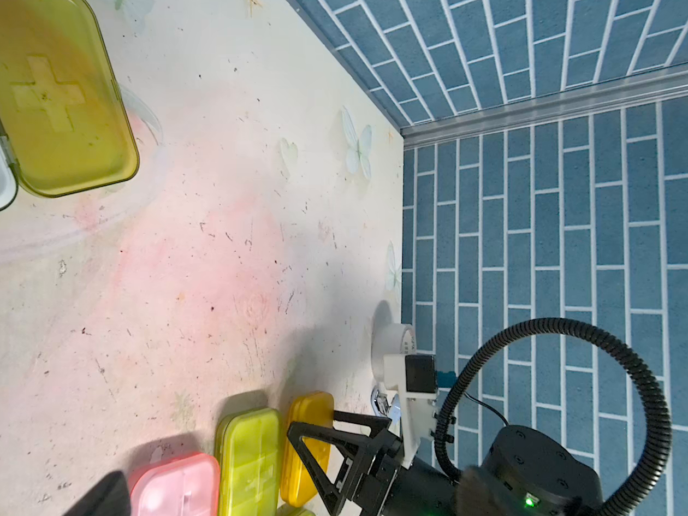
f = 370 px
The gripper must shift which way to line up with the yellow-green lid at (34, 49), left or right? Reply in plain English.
From what I can see, left.

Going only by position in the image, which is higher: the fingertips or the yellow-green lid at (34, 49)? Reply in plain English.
In the image, the yellow-green lid at (34, 49) appears higher than the fingertips.

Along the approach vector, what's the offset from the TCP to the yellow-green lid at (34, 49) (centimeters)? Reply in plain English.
16.3 centimeters or so.

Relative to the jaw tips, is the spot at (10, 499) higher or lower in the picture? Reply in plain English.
The spot at (10, 499) is lower in the picture.

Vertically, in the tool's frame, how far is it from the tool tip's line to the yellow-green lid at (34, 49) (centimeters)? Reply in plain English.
Should be 9.6 centimeters up.

